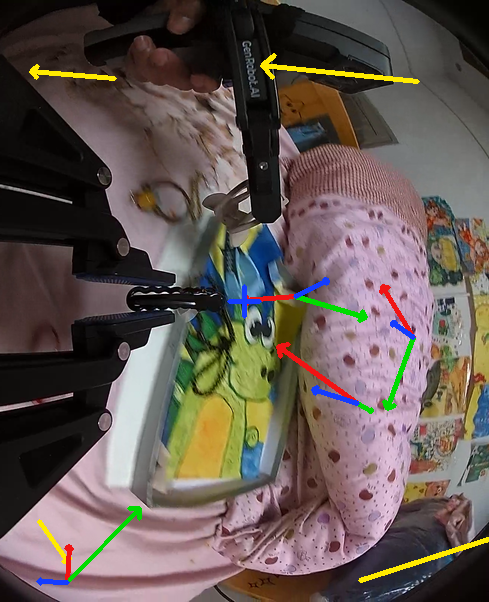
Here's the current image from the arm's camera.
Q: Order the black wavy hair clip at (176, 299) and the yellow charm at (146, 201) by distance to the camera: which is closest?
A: the black wavy hair clip
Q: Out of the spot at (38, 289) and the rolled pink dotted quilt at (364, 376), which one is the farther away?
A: the rolled pink dotted quilt at (364, 376)
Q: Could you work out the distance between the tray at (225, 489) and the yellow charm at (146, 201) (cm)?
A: 35.0 cm
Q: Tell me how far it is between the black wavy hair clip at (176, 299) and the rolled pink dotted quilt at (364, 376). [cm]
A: 26.9 cm
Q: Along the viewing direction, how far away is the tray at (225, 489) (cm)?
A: 22.2 cm
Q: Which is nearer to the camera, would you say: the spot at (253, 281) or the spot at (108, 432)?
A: the spot at (108, 432)
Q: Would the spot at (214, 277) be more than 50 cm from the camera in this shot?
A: no
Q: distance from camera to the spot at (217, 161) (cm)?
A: 31.4 cm
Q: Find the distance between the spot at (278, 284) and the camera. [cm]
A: 39.8 cm
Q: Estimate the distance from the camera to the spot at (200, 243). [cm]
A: 26.7 cm
